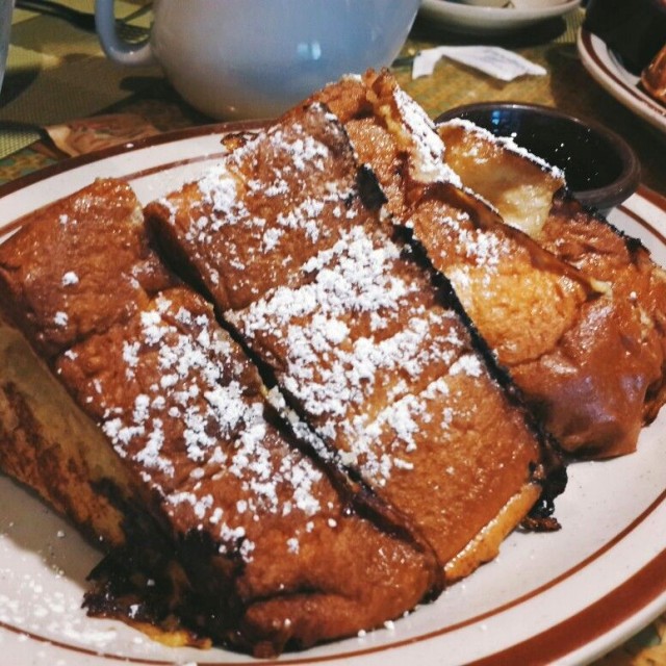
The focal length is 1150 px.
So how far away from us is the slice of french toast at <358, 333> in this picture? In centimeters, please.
The slice of french toast at <358, 333> sits about 29.5 centimetres away.
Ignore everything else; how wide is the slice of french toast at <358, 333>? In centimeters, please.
Best guess: 4.9 centimetres.
